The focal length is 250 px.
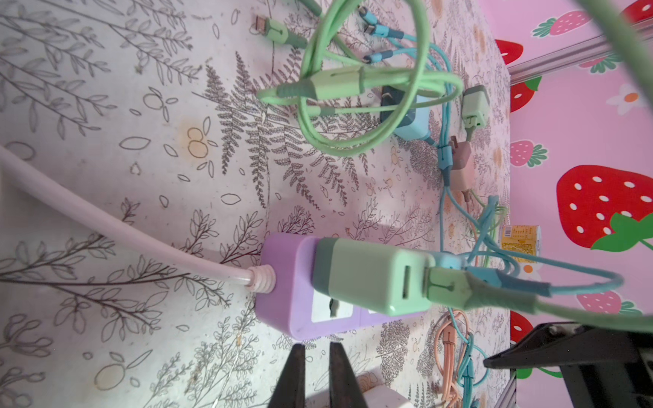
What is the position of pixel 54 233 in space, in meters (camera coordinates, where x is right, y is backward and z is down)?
(-0.095, -0.084, 0.010)

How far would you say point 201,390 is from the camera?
0.117m

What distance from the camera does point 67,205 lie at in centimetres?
8.4

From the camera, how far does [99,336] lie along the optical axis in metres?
0.092

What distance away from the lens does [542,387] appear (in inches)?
24.26

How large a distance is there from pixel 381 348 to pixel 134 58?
0.826 ft

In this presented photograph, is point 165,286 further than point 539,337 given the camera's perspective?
No

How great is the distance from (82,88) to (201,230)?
0.066m

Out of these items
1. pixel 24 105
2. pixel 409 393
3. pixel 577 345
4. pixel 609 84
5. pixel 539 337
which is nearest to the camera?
pixel 24 105

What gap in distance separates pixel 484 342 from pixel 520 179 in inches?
17.21

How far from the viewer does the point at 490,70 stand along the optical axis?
20.91 inches

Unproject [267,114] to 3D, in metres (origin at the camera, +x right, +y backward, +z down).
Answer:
(-0.035, -0.148, -0.048)

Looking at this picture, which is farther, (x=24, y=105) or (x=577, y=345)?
(x=577, y=345)

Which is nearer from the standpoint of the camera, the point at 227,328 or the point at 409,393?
the point at 227,328

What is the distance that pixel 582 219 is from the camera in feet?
1.968

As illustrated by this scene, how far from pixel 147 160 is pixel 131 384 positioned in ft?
0.281

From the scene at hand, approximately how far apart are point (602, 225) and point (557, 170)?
143mm

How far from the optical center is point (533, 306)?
8.6 centimetres

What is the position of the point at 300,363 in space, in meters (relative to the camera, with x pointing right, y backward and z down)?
(-0.009, -0.080, 0.048)

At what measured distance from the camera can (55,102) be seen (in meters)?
0.086

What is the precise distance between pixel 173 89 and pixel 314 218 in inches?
4.02

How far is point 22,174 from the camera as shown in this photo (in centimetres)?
7.8

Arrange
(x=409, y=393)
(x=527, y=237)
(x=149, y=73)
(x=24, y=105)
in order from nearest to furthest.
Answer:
(x=24, y=105)
(x=149, y=73)
(x=409, y=393)
(x=527, y=237)
